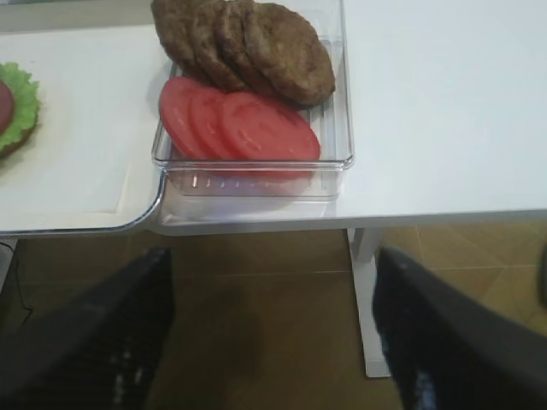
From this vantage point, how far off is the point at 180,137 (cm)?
27.1 cm

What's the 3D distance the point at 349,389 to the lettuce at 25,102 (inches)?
38.6 in

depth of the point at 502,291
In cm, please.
114.7 cm

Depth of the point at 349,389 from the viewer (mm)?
1045 mm

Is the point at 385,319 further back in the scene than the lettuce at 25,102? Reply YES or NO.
NO

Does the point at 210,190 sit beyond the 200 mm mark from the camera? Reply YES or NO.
YES

